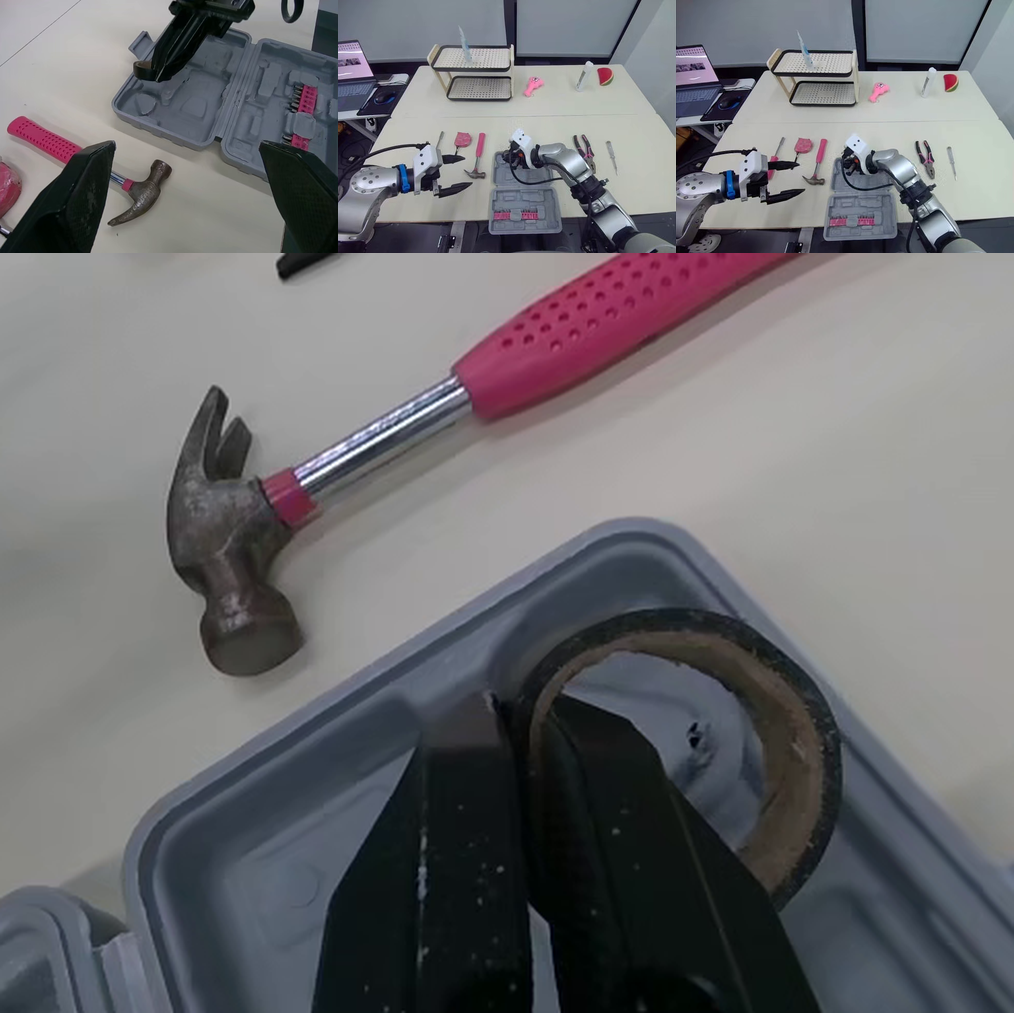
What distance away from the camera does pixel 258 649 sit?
0.168m

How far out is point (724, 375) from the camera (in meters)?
0.178

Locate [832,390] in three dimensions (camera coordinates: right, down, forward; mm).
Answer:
(67, -50, 170)

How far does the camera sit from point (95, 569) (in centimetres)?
20.2

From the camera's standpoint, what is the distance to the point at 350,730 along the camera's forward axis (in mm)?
145

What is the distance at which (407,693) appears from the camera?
0.477 feet

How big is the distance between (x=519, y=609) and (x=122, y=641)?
0.347 ft

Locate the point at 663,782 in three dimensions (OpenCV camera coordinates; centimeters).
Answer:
(1.4, 1.4, 7.4)

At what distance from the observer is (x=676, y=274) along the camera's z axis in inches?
6.96

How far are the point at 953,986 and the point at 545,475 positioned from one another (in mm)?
120

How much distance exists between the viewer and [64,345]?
25.1 cm

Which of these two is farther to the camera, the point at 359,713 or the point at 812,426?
the point at 812,426

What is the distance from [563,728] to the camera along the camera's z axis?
81 mm

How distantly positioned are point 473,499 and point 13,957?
12.8 centimetres

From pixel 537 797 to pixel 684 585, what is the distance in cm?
6.8

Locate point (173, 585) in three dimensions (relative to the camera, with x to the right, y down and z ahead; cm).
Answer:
(-8.2, -1.2, 19.2)

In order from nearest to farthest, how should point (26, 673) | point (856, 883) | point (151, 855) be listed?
point (856, 883)
point (151, 855)
point (26, 673)

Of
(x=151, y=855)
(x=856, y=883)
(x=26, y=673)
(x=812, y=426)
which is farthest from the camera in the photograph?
(x=26, y=673)

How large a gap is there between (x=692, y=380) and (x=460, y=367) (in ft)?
0.169

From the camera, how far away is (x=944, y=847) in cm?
11.0

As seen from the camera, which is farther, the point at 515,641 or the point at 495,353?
the point at 495,353

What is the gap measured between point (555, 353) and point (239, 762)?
109 mm

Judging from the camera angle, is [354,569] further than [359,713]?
Yes
